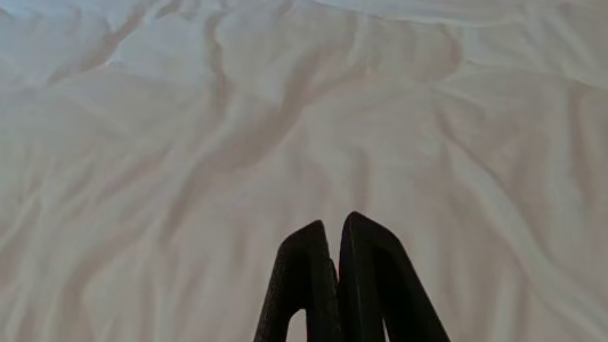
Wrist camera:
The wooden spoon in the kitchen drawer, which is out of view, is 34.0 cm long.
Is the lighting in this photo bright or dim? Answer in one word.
Dim
Which one's further back, the duvet at pixel (108, 198) or point (439, 73)?
point (439, 73)
distance from camera to point (192, 265) (cm)? No need to be exact.
41 centimeters
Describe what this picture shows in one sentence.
Two gripper fingers point out over a wrinkled, pale sheet of fabric that fills the view.
which of point (137, 46) and point (406, 116) does the camera see from farther away
point (137, 46)
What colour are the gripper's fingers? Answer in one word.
Black
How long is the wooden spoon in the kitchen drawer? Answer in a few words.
34.0 cm
how far away is the duvet at pixel (108, 198) from point (138, 107)
Report lengths in cm. No need to be exact.
11 centimeters
